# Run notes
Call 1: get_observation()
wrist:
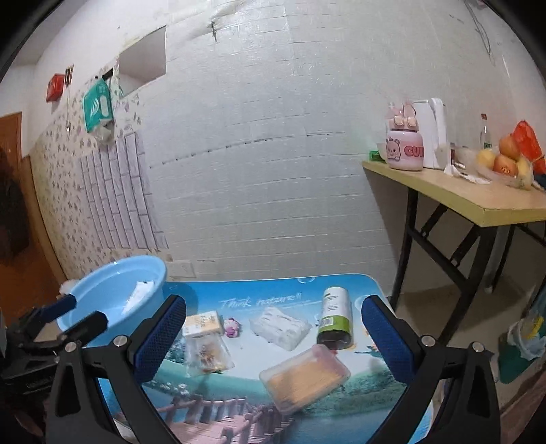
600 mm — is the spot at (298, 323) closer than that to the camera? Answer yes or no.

yes

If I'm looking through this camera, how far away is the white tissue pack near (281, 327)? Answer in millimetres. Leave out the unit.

290

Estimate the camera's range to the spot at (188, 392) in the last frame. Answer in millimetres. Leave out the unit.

201

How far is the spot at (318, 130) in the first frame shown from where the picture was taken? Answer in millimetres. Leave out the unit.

673

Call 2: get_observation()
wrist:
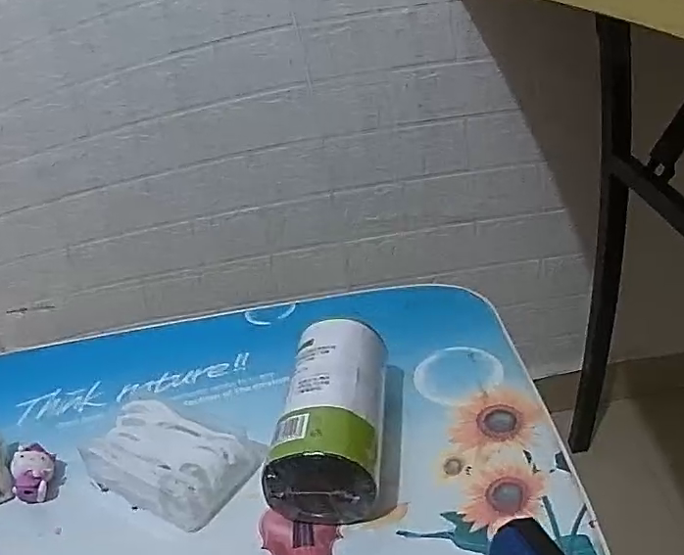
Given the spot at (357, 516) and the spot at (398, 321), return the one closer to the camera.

spot at (357, 516)

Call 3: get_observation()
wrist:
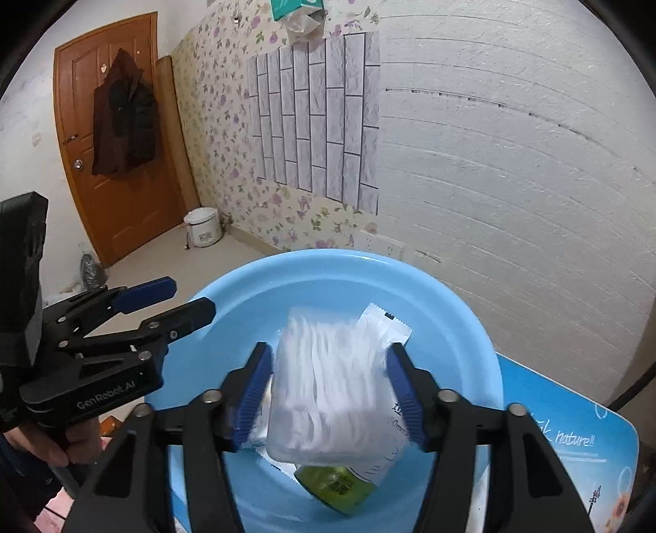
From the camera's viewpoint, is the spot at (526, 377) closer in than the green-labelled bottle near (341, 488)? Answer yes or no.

no

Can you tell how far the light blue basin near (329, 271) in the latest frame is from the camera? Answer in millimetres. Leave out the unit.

258

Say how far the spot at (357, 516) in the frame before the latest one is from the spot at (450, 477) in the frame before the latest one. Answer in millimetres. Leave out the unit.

49

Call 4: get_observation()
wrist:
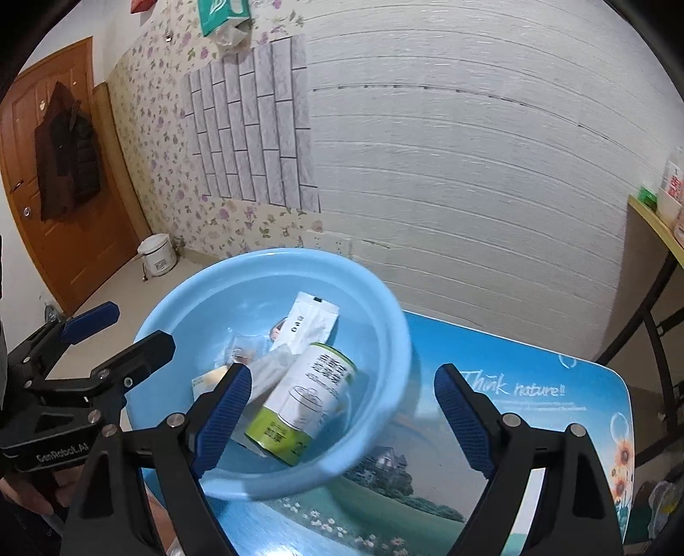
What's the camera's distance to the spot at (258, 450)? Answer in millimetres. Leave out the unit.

205

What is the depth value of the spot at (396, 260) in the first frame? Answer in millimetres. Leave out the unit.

845

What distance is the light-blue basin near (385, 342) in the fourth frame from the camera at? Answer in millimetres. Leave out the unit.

209

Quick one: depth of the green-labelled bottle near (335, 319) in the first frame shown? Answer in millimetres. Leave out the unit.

253

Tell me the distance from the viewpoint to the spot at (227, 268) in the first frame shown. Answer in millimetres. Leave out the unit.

950

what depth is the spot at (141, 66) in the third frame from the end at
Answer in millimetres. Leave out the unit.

707

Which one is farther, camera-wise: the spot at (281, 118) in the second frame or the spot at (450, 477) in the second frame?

spot at (281, 118) in the second frame

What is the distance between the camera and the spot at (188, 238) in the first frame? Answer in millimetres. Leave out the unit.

910

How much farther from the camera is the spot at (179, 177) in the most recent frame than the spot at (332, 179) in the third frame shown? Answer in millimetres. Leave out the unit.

226

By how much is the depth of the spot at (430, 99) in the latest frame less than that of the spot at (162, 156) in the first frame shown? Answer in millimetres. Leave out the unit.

301

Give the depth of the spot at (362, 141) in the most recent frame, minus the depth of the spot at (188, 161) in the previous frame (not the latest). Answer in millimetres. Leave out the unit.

-986

